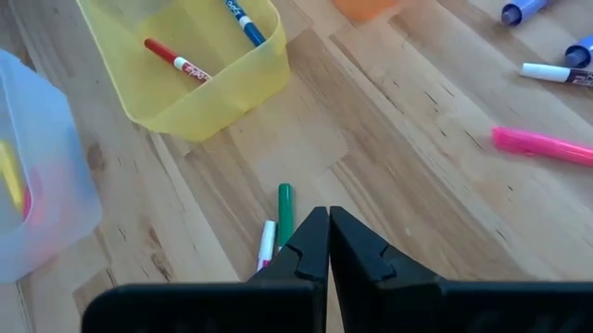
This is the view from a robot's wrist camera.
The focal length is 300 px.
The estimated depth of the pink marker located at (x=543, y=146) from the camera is 20cm.
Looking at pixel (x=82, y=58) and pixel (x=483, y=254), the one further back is pixel (x=82, y=58).
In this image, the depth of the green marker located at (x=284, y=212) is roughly 22cm.
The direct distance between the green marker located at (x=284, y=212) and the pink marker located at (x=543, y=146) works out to 18cm.
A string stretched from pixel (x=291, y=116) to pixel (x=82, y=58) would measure 25cm.
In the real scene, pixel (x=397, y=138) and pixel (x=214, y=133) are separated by 15cm, point to point.
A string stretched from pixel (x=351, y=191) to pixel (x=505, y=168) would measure 11cm.
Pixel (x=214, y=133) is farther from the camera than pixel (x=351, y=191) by 4cm.
